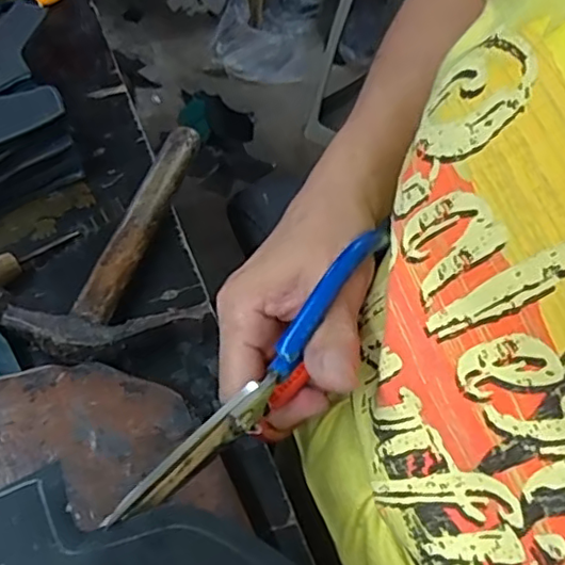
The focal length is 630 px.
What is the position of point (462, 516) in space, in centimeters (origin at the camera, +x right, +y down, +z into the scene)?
(6.1, 8.3, 23.3)

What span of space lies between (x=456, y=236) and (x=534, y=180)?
0.032 m

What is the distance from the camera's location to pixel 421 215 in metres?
0.244

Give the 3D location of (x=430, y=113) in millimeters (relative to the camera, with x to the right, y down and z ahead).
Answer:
(53, -63, 251)

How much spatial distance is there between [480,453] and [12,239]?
292 millimetres

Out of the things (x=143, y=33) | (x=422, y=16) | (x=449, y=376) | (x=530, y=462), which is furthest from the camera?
(x=143, y=33)

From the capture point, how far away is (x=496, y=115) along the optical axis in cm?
22.1

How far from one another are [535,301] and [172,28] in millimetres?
1851

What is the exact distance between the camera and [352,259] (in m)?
0.268

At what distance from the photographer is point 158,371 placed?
32.6 cm

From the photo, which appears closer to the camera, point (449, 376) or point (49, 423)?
point (449, 376)

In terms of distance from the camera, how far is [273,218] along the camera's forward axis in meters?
0.714

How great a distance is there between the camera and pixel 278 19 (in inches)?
71.21

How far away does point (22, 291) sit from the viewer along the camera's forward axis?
35.1 cm

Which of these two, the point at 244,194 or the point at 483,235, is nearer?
the point at 483,235

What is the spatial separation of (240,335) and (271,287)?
26mm

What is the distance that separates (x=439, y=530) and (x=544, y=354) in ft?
0.270

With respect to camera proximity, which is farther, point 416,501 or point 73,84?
point 73,84

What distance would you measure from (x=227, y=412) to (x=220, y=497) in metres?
0.055

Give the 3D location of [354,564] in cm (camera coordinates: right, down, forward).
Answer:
(3.1, 13.2, 30.0)

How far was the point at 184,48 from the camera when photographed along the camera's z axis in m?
1.771

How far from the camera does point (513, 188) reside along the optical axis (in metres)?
0.212

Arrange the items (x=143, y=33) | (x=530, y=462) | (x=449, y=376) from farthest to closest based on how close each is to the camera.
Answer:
(x=143, y=33)
(x=449, y=376)
(x=530, y=462)
